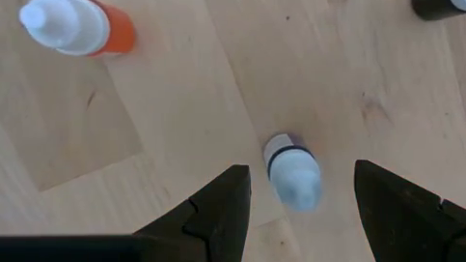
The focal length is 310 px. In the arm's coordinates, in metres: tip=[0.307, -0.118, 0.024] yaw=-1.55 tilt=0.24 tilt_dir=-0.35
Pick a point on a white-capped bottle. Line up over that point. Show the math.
White-capped bottle: pixel (289, 167)
Going straight down, the gripper lands at: (303, 172)
Offset right in the picture ≈ -0.006 m
Offset up in the picture ≈ 0.003 m
Picture right, in the arm's axes = (cos(yaw), sin(yaw)) = (cos(-1.55), sin(-1.55)) = (0.021, -1.000)
Picture up, in the arm's axes = (-sin(yaw), cos(yaw)) = (1.000, 0.021)
Move = offset right × picture right + offset up × picture up = -0.006 × (0.021, -1.000) + 0.003 × (1.000, 0.021) = (0.003, 0.006) m
Target = tip + move = (0.307, -0.118) + (0.003, 0.006) = (0.310, -0.112) m
Length of the move = √(0.003² + 0.006²) = 0.007 m
Lined up before moving (within 0.02 m)? 0.007 < 0.02, so yes
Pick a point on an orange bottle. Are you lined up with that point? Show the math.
Orange bottle: pixel (85, 25)
Going straight down, the gripper lands at: (303, 172)
Offset right in the picture ≈ -0.065 m
Offset up in the picture ≈ 0.047 m
Picture right, in the arm's axes = (cos(yaw), sin(yaw)) = (cos(-1.55), sin(-1.55)) = (0.021, -1.000)
Picture up, in the arm's axes = (-sin(yaw), cos(yaw)) = (1.000, 0.021)
Move = offset right × picture right + offset up × picture up = -0.065 × (0.021, -1.000) + 0.047 × (1.000, 0.021) = (0.046, 0.066) m
Target = tip + move = (0.307, -0.118) + (0.046, 0.066) = (0.353, -0.052) m
Length of the move = √(0.046² + 0.066²) = 0.080 m
Lined up (within 0.02 m)? 0.080 ≥ 0.02, so no
